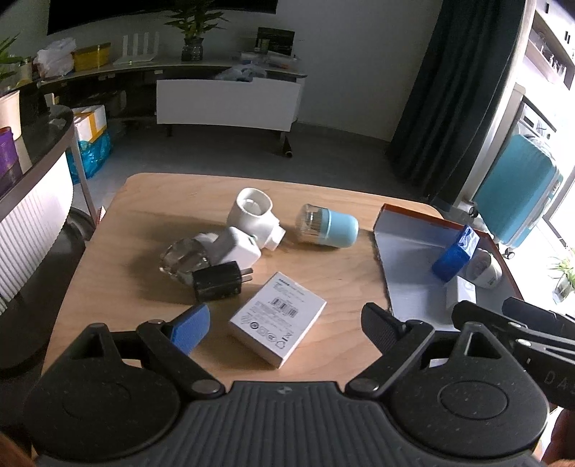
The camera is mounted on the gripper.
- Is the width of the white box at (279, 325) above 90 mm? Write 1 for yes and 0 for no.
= 0
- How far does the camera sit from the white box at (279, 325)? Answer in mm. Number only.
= 221
